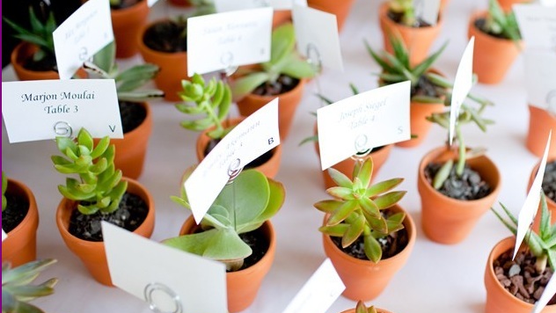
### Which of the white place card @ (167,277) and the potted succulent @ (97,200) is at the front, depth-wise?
the white place card

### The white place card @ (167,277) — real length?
7.8 centimeters

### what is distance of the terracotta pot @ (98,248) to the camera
64.3 centimeters

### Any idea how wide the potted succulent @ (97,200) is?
6.0 centimeters

